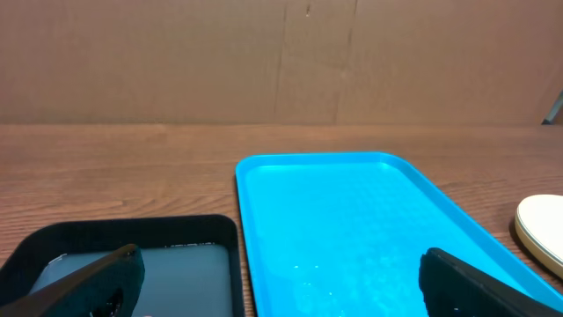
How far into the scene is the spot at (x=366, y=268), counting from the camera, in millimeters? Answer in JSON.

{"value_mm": 309}

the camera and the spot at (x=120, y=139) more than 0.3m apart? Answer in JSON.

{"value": true}

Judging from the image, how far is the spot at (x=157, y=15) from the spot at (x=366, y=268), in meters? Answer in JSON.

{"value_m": 0.512}

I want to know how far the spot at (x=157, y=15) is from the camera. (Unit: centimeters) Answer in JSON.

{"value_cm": 49.1}

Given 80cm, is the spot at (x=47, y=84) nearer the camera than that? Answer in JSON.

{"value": true}

